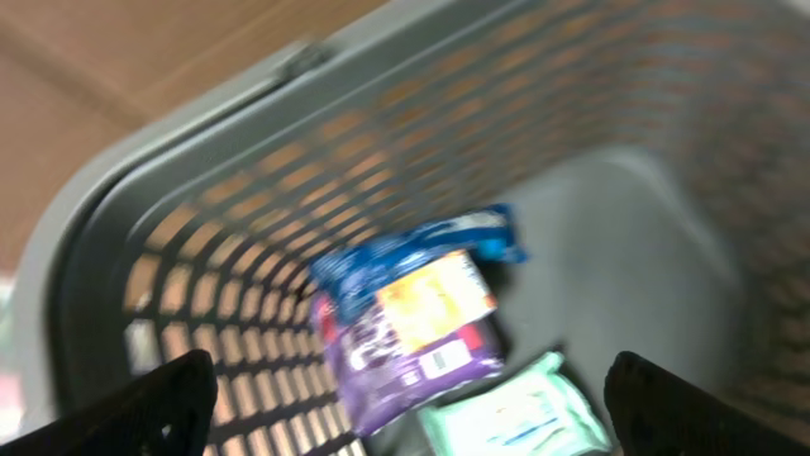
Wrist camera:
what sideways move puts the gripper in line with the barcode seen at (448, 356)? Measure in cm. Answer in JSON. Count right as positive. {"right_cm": 3.2}
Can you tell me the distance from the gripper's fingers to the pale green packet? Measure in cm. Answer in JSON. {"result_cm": 27.5}
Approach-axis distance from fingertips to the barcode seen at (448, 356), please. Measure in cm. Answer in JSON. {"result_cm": 17.3}
